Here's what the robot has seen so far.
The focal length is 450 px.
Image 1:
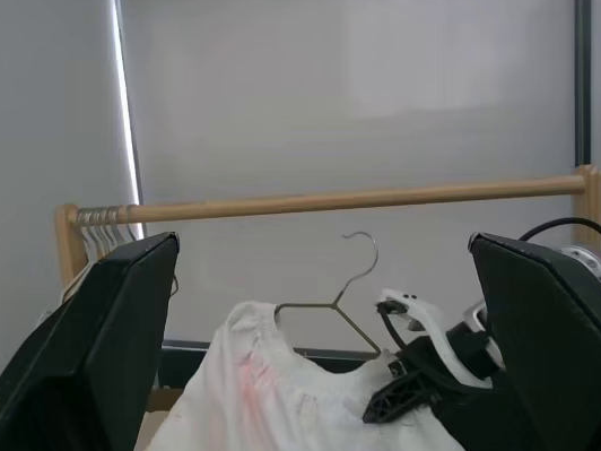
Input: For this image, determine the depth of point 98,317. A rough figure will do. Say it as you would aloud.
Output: Seven centimetres.
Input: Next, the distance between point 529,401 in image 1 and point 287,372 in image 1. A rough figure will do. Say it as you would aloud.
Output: Thirty-seven centimetres.
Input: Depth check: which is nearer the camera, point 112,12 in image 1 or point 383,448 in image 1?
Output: Point 383,448 in image 1.
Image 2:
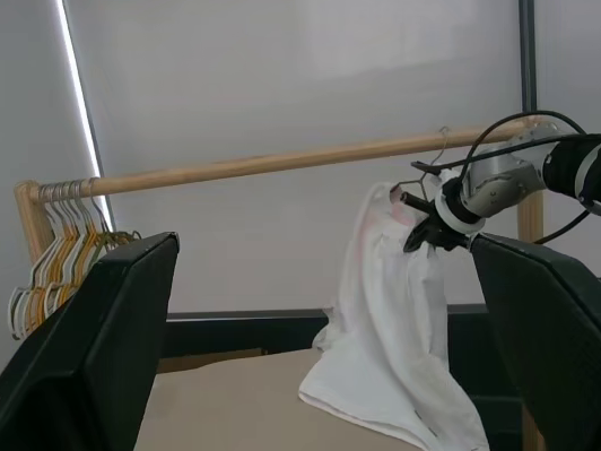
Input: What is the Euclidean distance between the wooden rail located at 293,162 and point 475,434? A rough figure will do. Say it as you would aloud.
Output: Forty-two centimetres.
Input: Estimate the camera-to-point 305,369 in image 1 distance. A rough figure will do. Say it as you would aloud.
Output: Forty-four centimetres.
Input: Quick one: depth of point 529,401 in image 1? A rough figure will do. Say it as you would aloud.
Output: Nine centimetres.
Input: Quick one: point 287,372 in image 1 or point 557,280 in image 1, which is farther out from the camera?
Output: Point 287,372 in image 1.
